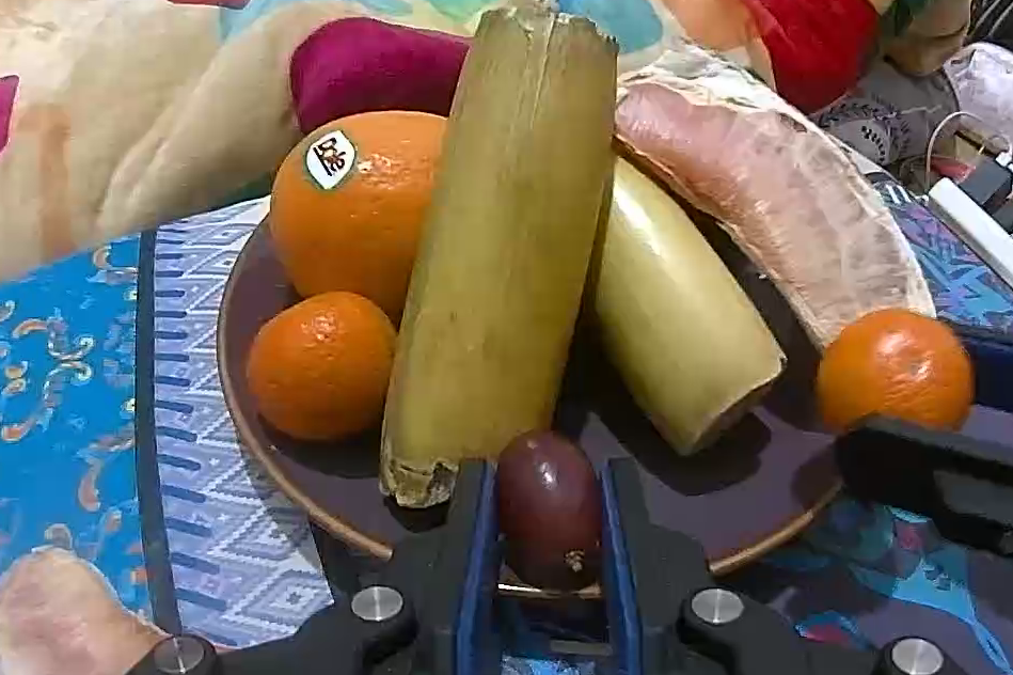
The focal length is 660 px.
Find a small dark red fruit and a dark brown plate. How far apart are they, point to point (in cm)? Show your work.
Small dark red fruit: at (548, 485), depth ~ 11.5 cm
Dark brown plate: at (743, 495), depth ~ 14.7 cm
Offset across the image ~ 4.7 cm
Depth offset = 14.7 - 11.5 = 3.2 cm
Total distance = sqrt(offset across the image**2 + depth offset**2) = sqrt(4.7**2 + 3.2**2) = 5.7 cm
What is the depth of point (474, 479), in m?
0.111
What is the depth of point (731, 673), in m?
0.065
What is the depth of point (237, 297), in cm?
17.4
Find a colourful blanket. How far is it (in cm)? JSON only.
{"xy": [61, 90], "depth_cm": 34.1}
